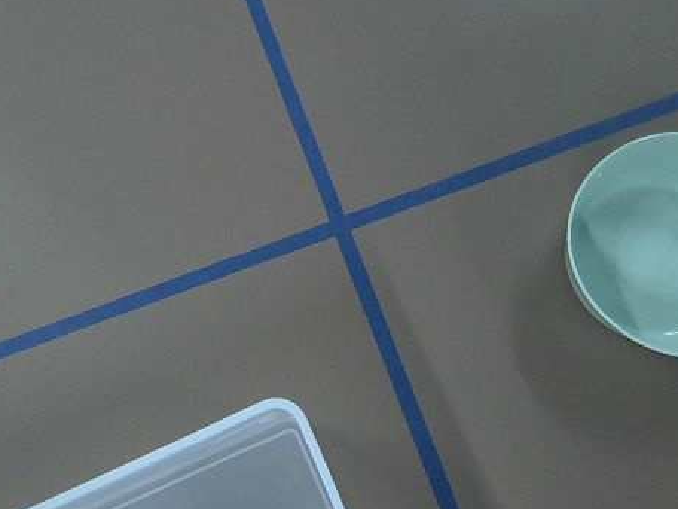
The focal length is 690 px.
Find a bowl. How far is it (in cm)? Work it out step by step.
Position in the image: (654, 250)
Opposite edges: (655, 136), (655, 350)
Size in pixels = 350 - 136 = 214 px
True size ≈ 11.7 cm
Depth = focal length · true size / size in pixels = 690 · 11.7 / 214 = 37.7 cm
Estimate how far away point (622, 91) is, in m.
0.414
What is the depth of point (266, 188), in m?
0.427
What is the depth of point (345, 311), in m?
0.407
